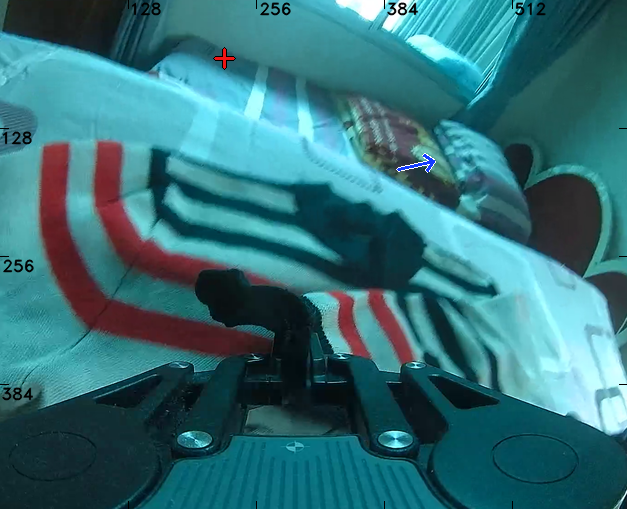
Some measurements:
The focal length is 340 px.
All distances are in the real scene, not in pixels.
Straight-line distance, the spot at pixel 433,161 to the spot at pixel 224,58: 3.3 feet.
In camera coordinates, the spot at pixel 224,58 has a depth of 4.3 feet.
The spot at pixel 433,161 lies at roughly 4.3 feet from the camera.
